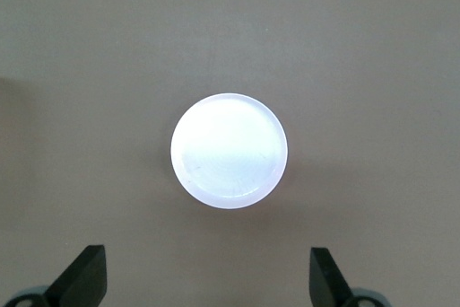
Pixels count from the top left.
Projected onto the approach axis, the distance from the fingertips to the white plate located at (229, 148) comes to 0.41 m.
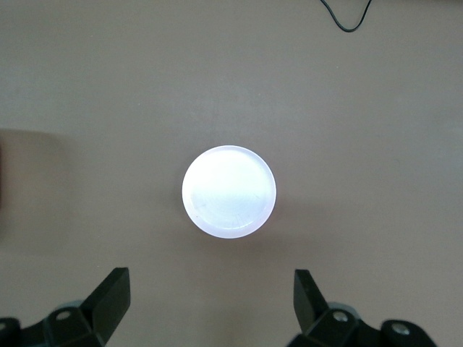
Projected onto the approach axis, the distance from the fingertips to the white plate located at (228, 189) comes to 0.41 m.
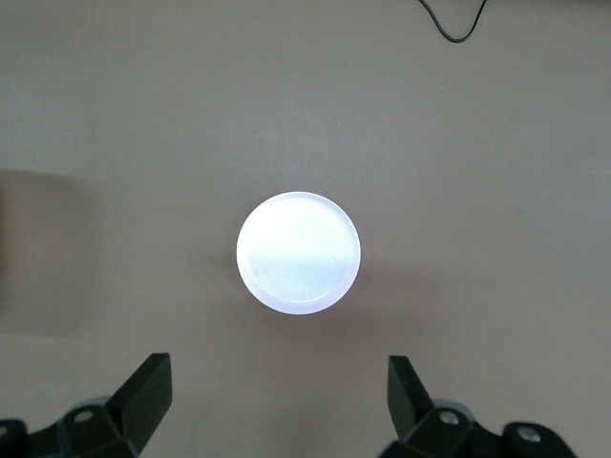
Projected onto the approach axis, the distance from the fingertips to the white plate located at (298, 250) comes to 0.41 m.
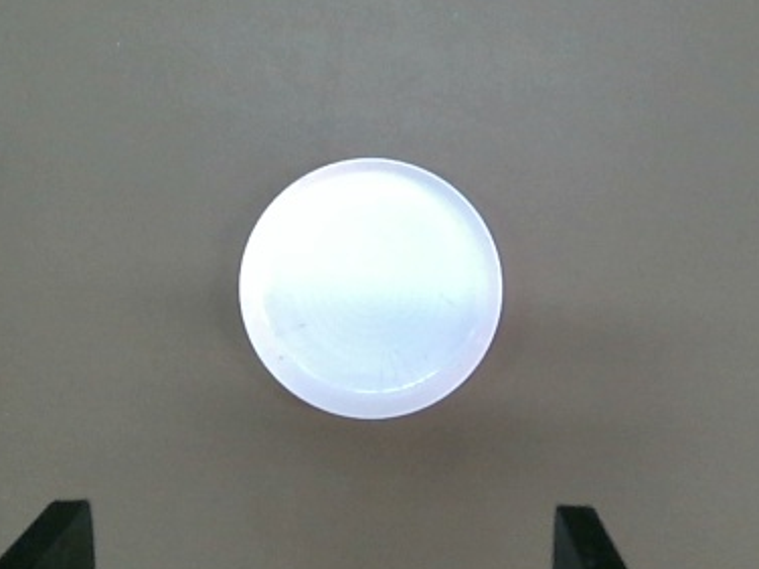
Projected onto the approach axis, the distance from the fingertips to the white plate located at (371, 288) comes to 0.41 m.
